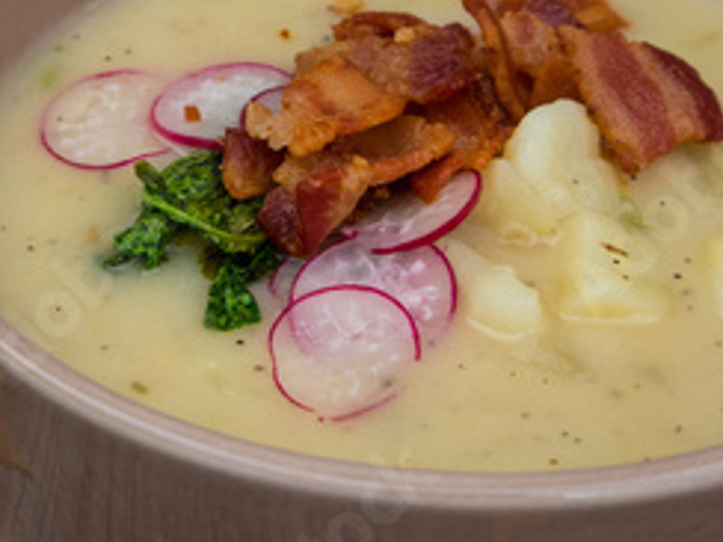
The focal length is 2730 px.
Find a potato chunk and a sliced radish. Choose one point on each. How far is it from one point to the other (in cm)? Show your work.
Potato chunk: at (608, 273), depth: about 38.3 cm
Sliced radish: at (386, 276), depth: about 38.4 cm
Difference in the image plane: about 3.1 cm
Depth difference = 38.4 - 38.3 = 0.1 cm
Straight-line distance = sqrt(difference in the image plane^2 + depth difference^2) = sqrt(3.1^2 + 0.1^2) = 3.1 cm
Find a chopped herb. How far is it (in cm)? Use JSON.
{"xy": [205, 220], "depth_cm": 39.1}
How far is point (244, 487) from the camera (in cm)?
33.6
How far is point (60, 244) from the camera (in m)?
0.400
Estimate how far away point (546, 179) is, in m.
0.392
